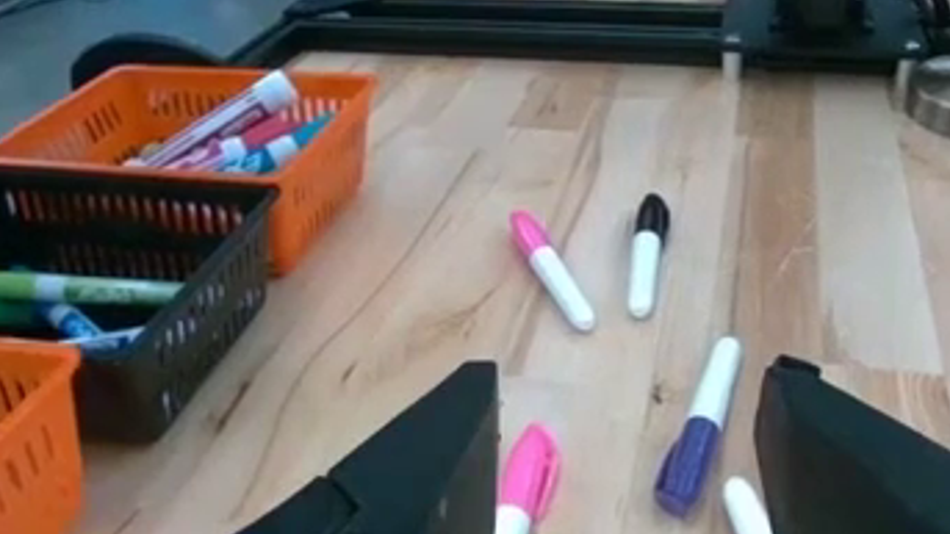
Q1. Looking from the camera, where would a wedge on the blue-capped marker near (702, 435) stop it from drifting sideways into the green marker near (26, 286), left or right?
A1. left

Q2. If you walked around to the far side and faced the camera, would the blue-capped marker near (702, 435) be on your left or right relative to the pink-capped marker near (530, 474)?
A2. left

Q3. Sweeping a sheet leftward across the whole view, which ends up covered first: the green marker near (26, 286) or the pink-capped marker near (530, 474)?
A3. the pink-capped marker

